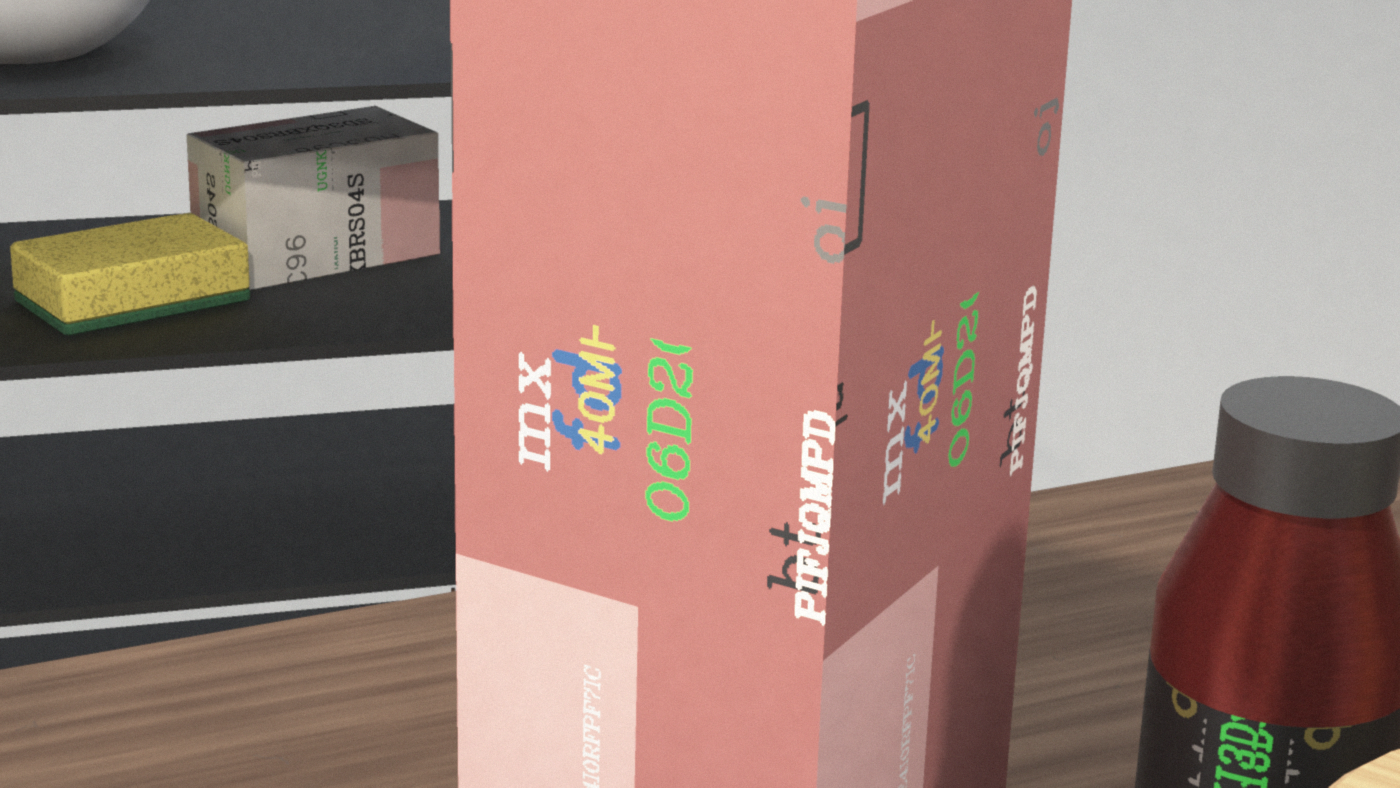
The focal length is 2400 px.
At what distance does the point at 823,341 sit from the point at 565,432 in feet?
0.17

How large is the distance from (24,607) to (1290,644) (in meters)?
0.99

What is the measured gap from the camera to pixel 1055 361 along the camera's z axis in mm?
2869

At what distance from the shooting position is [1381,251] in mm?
3316

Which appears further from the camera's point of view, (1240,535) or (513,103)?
(1240,535)

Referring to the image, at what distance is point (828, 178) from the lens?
34.0 centimetres

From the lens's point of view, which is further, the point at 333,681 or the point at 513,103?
the point at 333,681

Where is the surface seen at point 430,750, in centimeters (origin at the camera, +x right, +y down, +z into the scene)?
(-5.8, 7.6, 51.3)

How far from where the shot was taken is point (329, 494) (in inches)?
55.43

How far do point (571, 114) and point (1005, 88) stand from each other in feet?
0.23

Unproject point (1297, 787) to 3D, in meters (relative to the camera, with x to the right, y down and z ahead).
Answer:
(0.098, 0.065, 0.394)

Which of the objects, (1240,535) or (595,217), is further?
(1240,535)

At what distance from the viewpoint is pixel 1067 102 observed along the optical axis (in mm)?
4055

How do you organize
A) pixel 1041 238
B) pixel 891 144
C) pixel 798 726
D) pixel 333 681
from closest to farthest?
1. pixel 891 144
2. pixel 798 726
3. pixel 1041 238
4. pixel 333 681

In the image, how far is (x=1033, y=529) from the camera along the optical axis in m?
0.63

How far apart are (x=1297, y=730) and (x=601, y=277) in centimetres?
13.6

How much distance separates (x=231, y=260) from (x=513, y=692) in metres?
0.93

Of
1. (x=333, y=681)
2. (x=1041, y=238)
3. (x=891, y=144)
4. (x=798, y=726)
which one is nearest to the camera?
(x=891, y=144)

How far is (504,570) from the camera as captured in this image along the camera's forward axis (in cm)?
39.3

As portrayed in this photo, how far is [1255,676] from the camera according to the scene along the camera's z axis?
389 millimetres

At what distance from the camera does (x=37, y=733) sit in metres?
0.52

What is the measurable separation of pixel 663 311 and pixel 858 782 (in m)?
0.09

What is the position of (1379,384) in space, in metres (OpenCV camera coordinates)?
(0.802, -0.011, 2.826)
